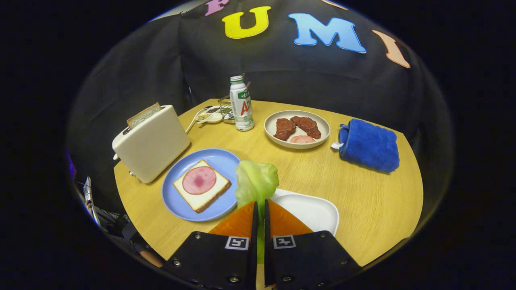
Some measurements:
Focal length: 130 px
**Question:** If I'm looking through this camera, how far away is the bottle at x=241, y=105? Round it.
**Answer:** 15 inches

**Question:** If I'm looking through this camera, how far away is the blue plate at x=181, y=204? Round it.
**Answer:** 9 inches

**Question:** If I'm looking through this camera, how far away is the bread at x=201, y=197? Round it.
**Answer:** 9 inches

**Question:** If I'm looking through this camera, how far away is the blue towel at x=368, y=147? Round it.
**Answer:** 10 inches

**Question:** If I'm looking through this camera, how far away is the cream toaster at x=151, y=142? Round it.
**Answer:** 10 inches

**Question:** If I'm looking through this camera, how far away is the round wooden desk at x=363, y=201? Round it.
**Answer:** 8 inches

